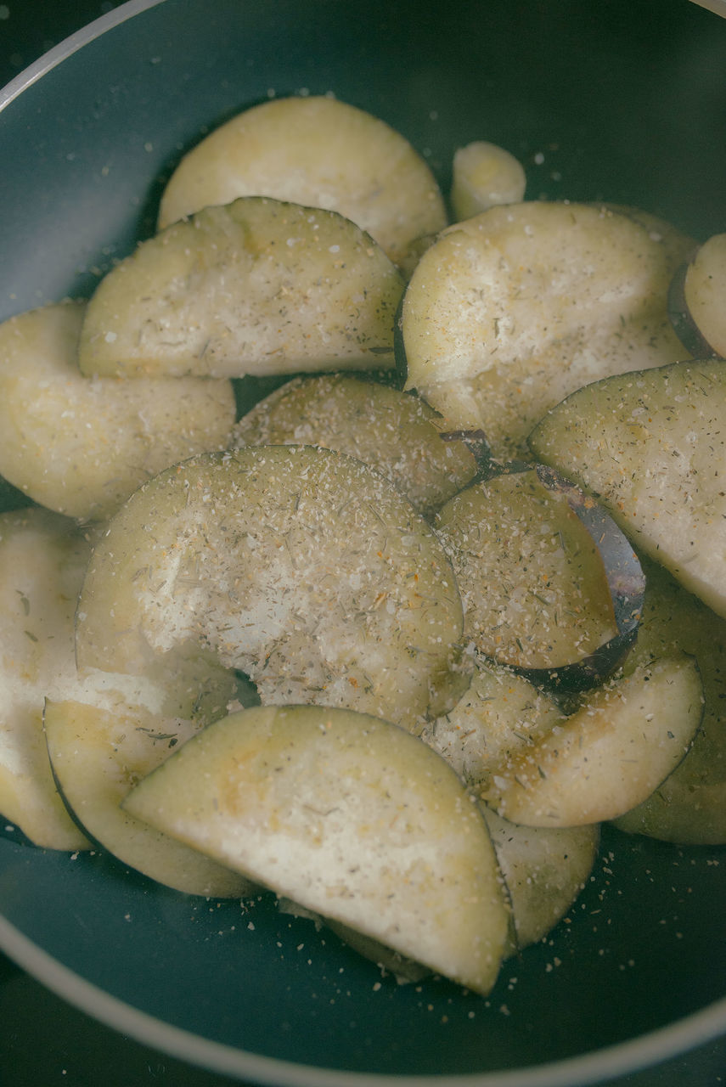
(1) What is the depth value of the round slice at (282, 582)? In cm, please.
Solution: Depth: 21.0 cm.
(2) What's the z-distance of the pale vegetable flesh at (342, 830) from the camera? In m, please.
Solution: Estimated at 0.187 m.
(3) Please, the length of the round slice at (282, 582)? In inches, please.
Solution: close to 3.3 in
